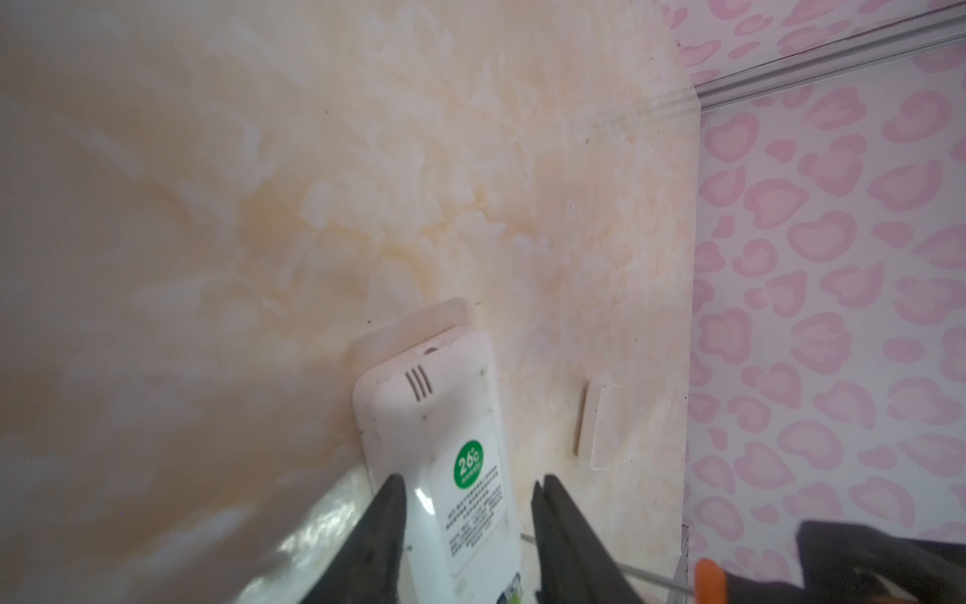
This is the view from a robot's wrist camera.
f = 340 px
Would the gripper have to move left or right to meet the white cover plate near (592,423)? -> Right
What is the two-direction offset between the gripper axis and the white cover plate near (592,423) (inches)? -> Right 3.2 in and down 3.0 in
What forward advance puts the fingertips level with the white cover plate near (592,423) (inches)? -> About 4.0 in
